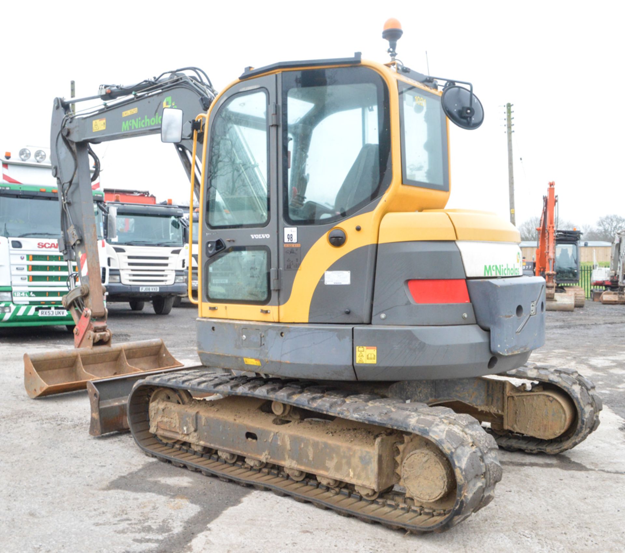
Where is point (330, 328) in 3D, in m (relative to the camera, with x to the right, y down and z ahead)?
(0.12, 0.34, 4.15)

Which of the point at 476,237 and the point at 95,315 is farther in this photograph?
the point at 95,315

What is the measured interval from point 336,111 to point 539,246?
2140 centimetres

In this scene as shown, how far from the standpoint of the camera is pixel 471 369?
4102 millimetres

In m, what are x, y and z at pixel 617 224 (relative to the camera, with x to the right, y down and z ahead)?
(34.40, -5.85, 71.31)

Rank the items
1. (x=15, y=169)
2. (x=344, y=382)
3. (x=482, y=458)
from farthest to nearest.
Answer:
(x=15, y=169), (x=344, y=382), (x=482, y=458)

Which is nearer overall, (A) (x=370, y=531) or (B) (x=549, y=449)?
(A) (x=370, y=531)

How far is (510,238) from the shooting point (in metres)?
4.67

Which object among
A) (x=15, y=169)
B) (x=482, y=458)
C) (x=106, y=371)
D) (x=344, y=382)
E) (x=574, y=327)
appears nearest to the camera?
(x=482, y=458)

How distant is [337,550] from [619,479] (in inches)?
99.4

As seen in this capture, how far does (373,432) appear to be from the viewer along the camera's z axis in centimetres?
416

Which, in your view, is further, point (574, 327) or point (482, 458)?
point (574, 327)

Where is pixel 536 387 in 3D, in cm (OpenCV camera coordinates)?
(189, 93, 532)

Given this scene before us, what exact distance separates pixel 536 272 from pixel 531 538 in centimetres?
2267

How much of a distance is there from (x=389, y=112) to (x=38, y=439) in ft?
14.0

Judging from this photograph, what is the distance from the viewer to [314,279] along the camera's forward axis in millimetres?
4258

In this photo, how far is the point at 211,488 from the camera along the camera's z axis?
14.9ft

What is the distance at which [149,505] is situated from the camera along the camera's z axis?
420cm

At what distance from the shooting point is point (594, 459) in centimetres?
525

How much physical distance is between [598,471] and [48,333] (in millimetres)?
11531

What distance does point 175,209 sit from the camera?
17.1 meters

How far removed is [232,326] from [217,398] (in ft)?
3.74

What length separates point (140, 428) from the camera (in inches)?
218
